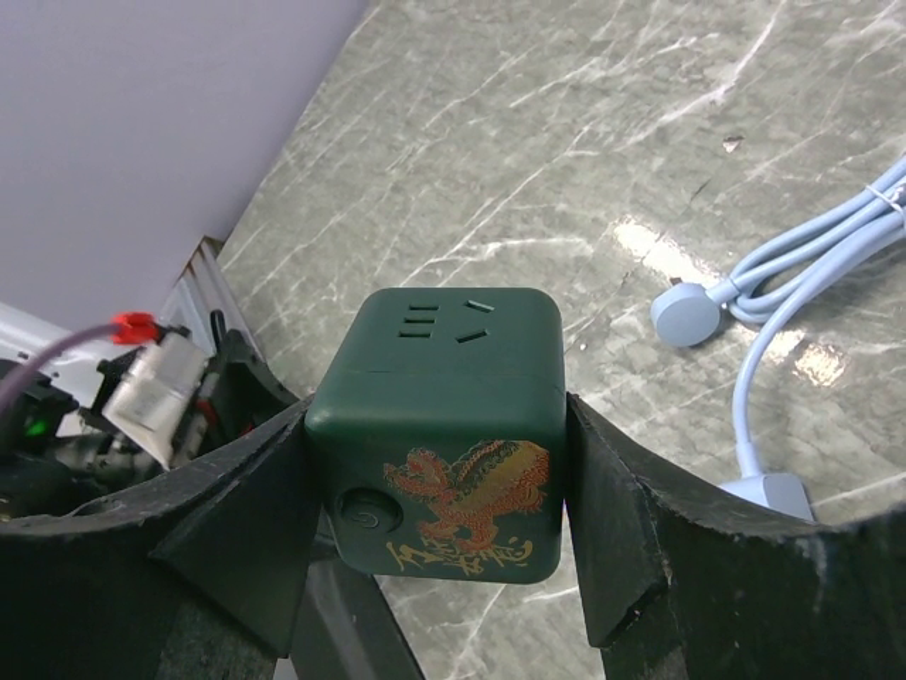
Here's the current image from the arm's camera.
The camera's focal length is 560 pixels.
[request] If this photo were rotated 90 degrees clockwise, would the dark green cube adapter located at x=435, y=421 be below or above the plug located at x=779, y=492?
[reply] Above.
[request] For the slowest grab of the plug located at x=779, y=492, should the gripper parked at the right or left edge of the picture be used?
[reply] Left.
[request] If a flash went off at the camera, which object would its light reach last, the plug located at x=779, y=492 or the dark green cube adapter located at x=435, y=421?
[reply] The plug.
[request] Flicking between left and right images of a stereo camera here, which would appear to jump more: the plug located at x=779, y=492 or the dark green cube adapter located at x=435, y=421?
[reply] The dark green cube adapter.
